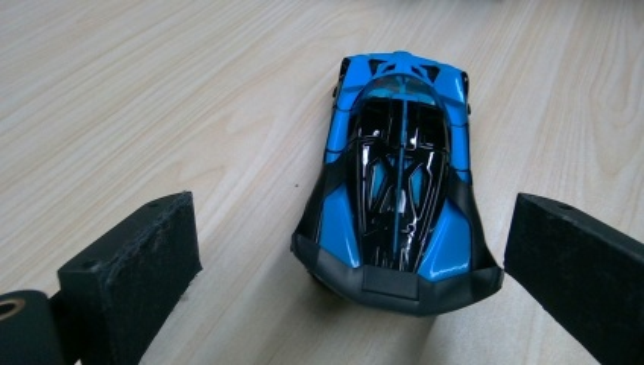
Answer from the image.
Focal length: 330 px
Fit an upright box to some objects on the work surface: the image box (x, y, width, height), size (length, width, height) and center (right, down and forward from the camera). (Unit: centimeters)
- blue toy car: [292, 52, 211, 264], [13.7, 6.5, 3.5], [3.2, -1.1, 14.8] cm

